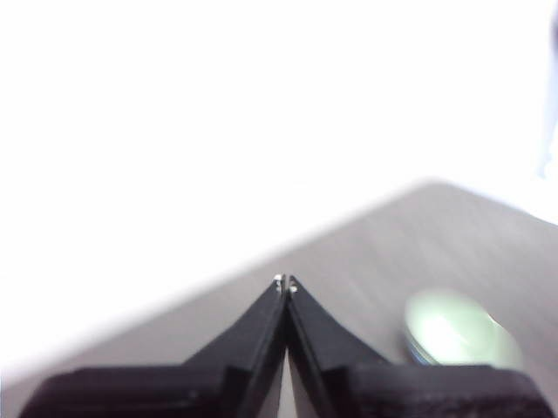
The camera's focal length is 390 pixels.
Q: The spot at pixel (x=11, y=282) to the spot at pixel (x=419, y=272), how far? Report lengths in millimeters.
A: 808
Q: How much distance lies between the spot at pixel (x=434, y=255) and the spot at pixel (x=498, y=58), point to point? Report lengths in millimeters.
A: 742
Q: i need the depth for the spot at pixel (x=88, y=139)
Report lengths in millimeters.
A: 667
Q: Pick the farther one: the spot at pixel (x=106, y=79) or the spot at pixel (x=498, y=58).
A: spot at pixel (x=498, y=58)
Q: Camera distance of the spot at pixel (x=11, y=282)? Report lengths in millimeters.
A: 694
